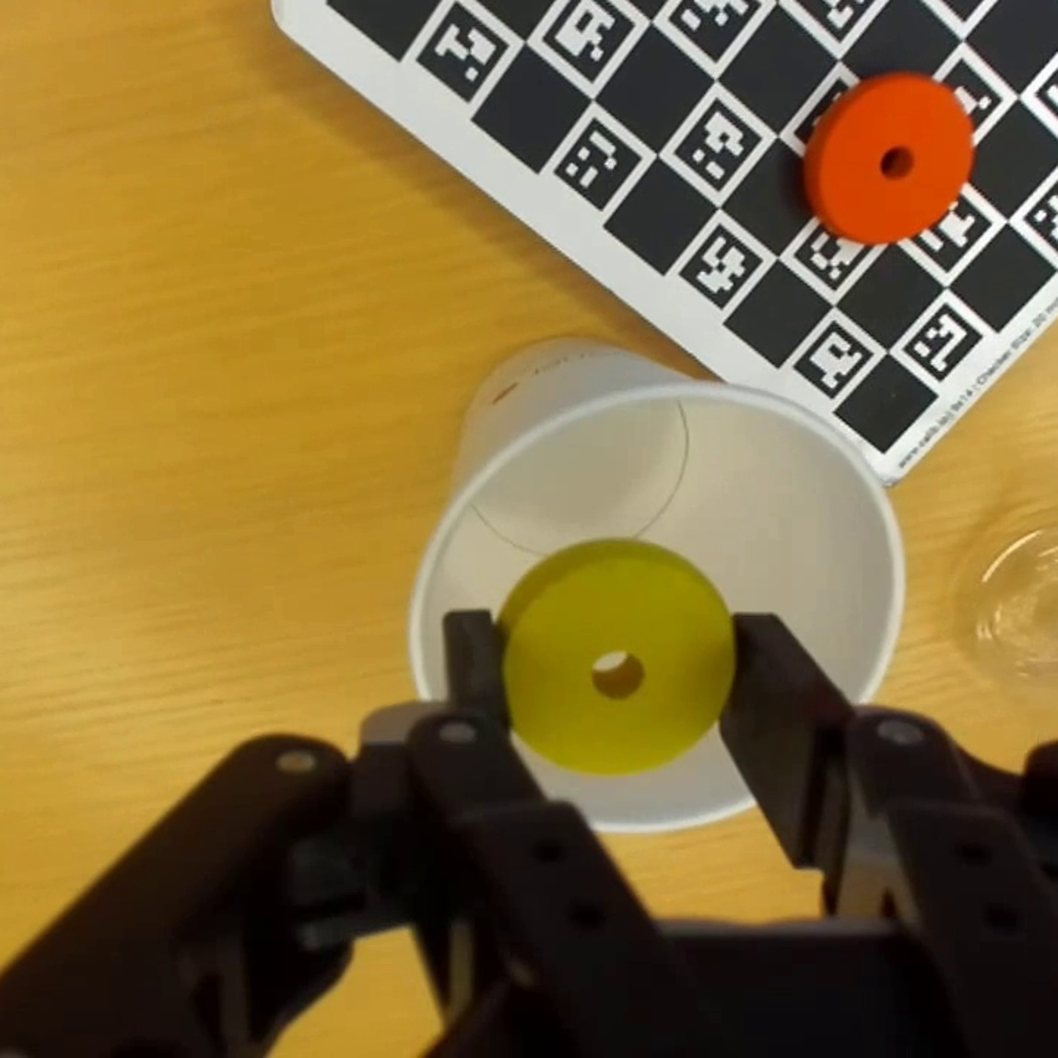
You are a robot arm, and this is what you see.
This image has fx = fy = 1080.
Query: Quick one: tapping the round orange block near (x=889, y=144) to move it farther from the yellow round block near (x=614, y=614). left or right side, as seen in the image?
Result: left
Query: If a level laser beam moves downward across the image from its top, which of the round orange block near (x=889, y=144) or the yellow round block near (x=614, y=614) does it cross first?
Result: the round orange block
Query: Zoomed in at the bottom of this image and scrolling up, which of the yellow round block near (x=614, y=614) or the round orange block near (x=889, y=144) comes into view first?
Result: the yellow round block
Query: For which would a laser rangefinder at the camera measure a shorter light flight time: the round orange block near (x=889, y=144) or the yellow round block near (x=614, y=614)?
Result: the yellow round block
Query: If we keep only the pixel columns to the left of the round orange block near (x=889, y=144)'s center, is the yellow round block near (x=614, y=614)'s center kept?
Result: yes
